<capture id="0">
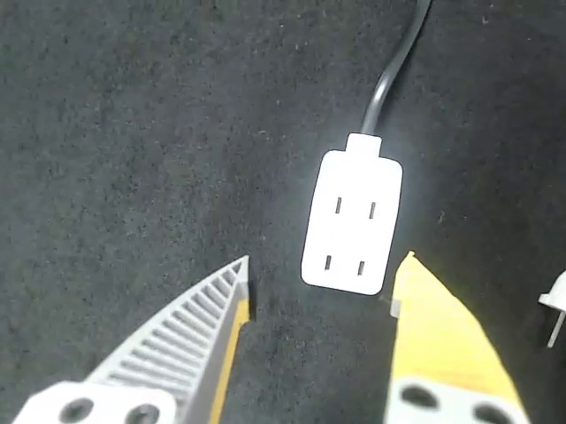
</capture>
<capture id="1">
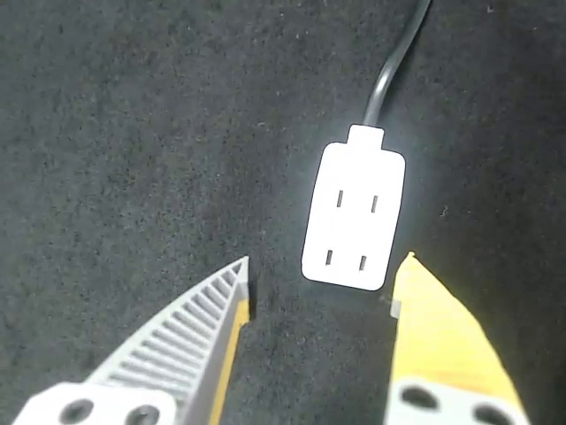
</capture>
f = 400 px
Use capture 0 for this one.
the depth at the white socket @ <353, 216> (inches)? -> 5.5 inches
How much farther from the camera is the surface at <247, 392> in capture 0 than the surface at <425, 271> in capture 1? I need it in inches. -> 2.0 inches
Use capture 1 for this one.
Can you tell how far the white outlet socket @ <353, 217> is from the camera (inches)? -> 5.4 inches
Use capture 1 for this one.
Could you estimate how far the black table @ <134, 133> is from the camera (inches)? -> 6.1 inches
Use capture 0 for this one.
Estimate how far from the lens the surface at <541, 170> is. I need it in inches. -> 6.1 inches
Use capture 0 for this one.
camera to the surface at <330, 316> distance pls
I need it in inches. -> 6.4 inches
